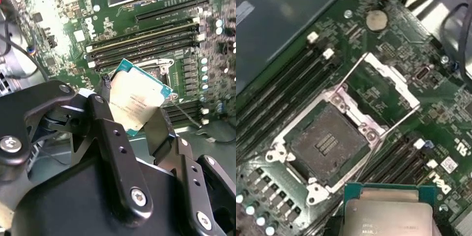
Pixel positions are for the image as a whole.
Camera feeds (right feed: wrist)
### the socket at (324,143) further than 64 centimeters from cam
No.

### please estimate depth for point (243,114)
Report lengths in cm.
The camera is 30.8 centimeters from point (243,114).

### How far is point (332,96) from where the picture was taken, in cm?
29.9 centimeters, roughly.

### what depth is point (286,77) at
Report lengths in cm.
30.3 centimeters or so.

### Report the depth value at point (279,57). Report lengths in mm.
306 millimeters.

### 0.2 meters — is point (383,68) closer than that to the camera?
No.

